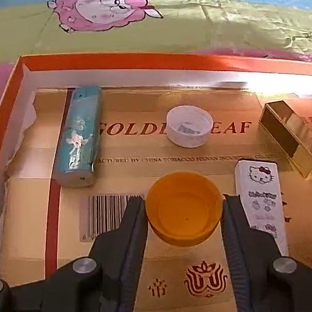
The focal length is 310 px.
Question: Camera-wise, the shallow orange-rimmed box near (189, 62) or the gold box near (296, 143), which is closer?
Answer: gold box

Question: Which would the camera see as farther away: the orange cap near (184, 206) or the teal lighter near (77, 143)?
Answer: teal lighter

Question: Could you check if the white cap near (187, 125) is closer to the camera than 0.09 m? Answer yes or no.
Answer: no

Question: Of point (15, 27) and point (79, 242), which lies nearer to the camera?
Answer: point (79, 242)

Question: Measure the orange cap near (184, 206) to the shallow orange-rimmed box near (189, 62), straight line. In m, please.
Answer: 0.135

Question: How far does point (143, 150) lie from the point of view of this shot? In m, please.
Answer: 0.199

